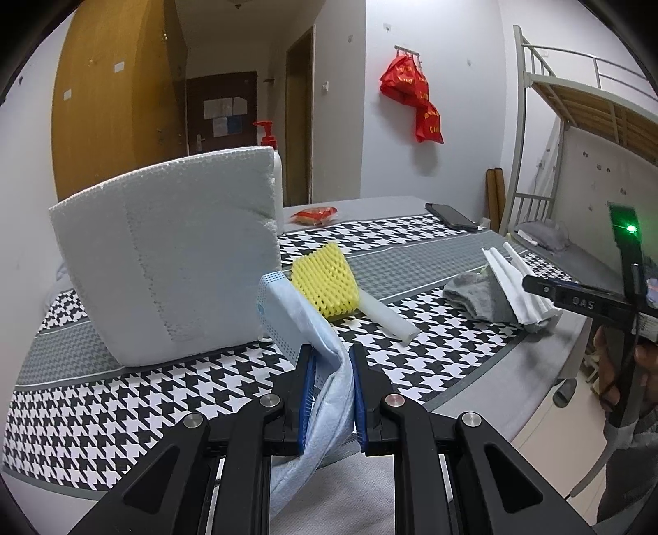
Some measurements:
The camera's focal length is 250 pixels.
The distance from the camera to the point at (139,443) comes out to 12.1 centimeters.
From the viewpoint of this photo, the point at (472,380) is 18.2 centimeters away.
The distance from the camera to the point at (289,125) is 235.1 centimeters.
